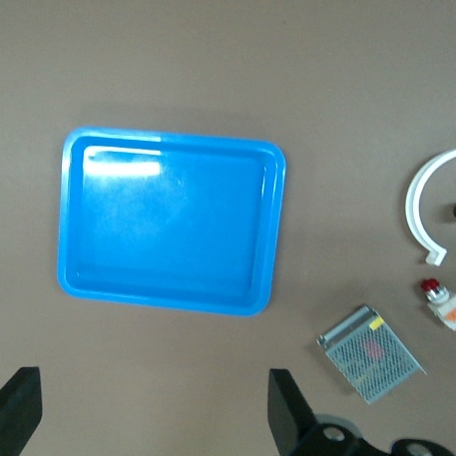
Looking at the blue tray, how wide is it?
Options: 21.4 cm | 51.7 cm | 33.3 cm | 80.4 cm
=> 33.3 cm
